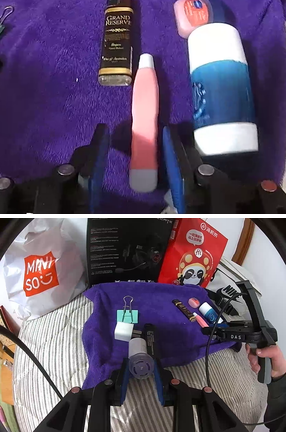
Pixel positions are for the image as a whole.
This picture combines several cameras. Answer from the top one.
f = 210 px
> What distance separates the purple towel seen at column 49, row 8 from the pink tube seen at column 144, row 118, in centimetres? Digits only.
15
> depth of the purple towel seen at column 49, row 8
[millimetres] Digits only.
190
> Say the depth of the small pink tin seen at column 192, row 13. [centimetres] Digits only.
14
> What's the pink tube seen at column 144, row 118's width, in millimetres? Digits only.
16
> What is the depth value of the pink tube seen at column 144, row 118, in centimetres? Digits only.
12
